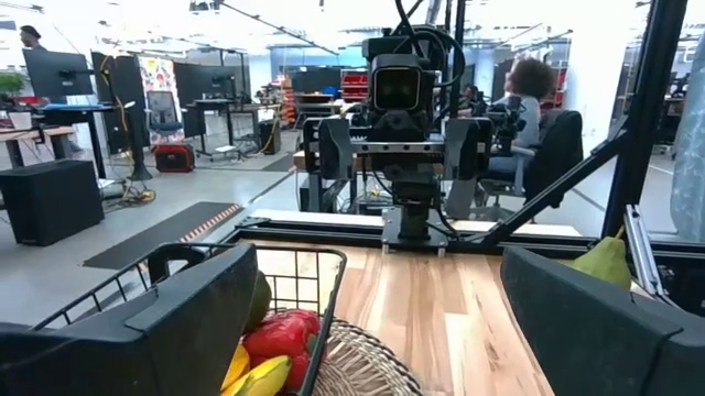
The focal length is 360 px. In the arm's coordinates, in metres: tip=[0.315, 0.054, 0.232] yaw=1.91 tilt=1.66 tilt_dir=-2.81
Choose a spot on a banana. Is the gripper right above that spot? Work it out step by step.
Banana: pixel (275, 374)
Going straight down, the gripper lands: below the image
Offset right in the image ≈ -0.084 m
Offset up in the image ≈ 0.171 m
Image right, in the arm's axes = (cos(yaw), sin(yaw)) = (cos(1.91), sin(1.91)) = (-0.333, 0.943)
Image up, in the arm's axes = (-sin(yaw), cos(yaw)) = (-0.943, -0.333)
Move = offset right * image right + offset up * image up = -0.084 * (-0.333, 0.943) + 0.171 * (-0.943, -0.333) = (-0.133, -0.136) m
New position = tip + move = (0.315, 0.054) + (-0.133, -0.136) = (0.182, -0.082) m
Length of the move = sqrt((-0.133)^2 + (-0.136)^2) = 0.190 m
Lined up (within 0.02 m)? 0.190 >= 0.02, so no
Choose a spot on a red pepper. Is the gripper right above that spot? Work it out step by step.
Red pepper: pixel (284, 334)
Going straight down, the gripper lands: below the image
Offset right in the image ≈ -0.082 m
Offset up in the image ≈ 0.211 m
Image right, in the arm's axes = (cos(yaw), sin(yaw)) = (cos(1.91), sin(1.91)) = (-0.333, 0.943)
Image up, in the arm's axes = (-sin(yaw), cos(yaw)) = (-0.943, -0.333)
Move = offset right * image right + offset up * image up = -0.082 * (-0.333, 0.943) + 0.211 * (-0.943, -0.333) = (-0.172, -0.148) m
New position = tip + move = (0.315, 0.054) + (-0.172, -0.148) = (0.143, -0.094) m
Length of the move = sqrt((-0.172)^2 + (-0.148)^2) = 0.227 m
Lined up (within 0.02 m)? 0.227 >= 0.02, so no
